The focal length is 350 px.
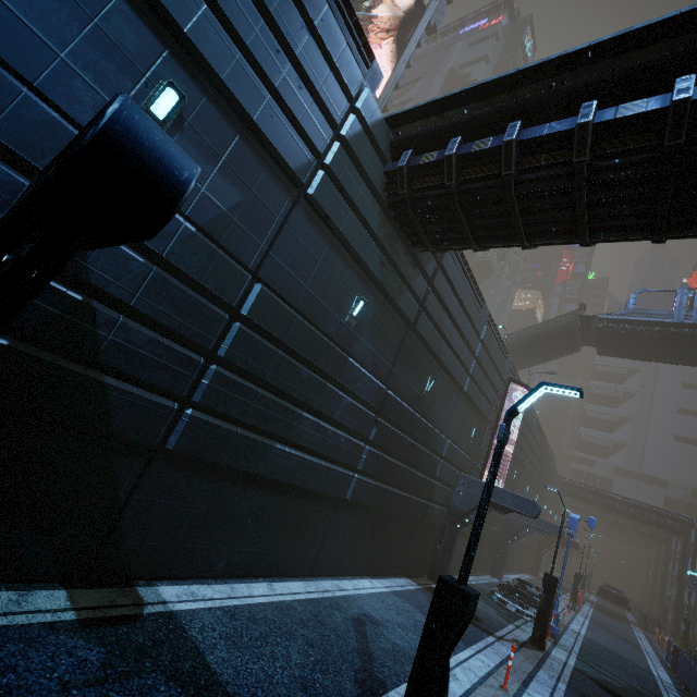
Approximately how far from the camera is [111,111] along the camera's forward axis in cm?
201

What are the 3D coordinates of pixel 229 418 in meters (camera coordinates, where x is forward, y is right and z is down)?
(7.10, -2.43, 1.43)

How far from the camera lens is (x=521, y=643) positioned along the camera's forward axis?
12.6 metres

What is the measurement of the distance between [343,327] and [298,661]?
703 centimetres

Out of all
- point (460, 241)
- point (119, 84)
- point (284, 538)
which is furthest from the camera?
point (460, 241)

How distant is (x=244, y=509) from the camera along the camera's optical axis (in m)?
7.88

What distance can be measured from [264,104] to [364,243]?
3.91 m

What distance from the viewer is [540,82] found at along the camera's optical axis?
24.4 ft

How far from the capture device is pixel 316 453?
9211mm

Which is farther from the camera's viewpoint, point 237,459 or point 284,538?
point 284,538

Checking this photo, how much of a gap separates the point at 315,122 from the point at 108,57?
3.89 metres

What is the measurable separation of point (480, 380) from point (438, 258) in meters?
7.75

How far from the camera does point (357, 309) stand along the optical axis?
9781 mm

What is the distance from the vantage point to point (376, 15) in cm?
3644

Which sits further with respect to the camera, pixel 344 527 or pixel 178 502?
pixel 344 527

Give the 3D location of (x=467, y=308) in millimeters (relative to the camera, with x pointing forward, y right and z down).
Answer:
(15336, 5248, -1749)

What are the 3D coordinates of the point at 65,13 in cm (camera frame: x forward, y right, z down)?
(460, -373, -442)

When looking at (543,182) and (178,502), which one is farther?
(543,182)

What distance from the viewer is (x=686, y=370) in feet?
249

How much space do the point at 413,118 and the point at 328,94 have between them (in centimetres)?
267

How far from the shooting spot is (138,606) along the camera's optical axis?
224 inches

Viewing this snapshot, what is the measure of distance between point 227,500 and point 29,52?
7.78m

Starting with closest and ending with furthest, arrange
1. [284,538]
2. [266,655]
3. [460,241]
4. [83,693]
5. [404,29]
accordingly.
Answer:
[83,693]
[266,655]
[284,538]
[460,241]
[404,29]
